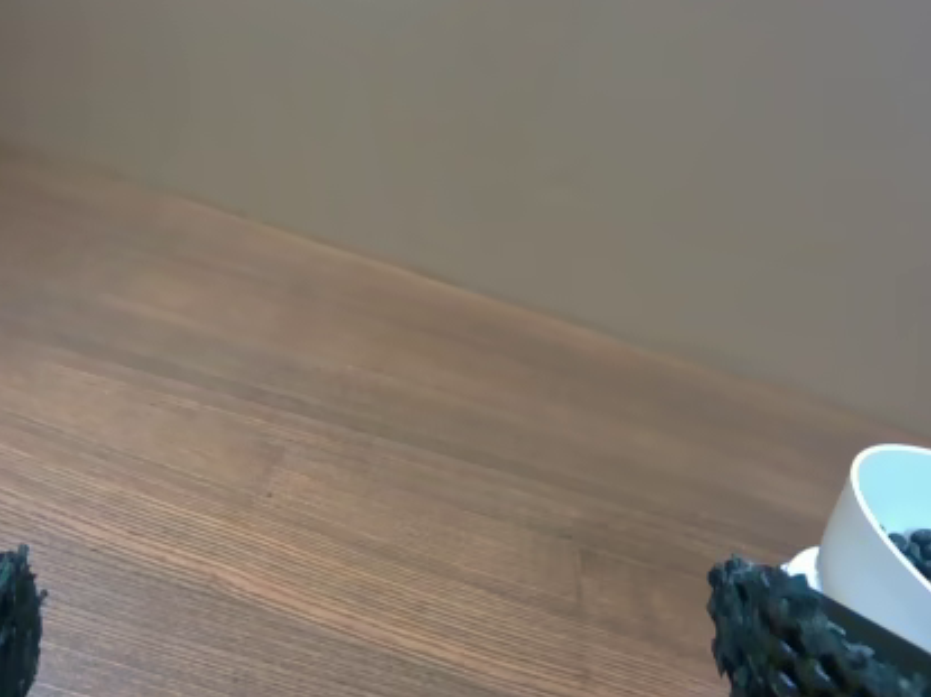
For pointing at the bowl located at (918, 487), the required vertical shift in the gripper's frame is down.
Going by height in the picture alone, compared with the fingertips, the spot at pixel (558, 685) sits lower.
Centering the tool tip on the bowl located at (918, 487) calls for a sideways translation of 254 mm to the right.
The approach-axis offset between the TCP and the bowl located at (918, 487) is 212 mm.
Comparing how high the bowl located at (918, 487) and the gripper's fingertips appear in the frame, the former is higher.
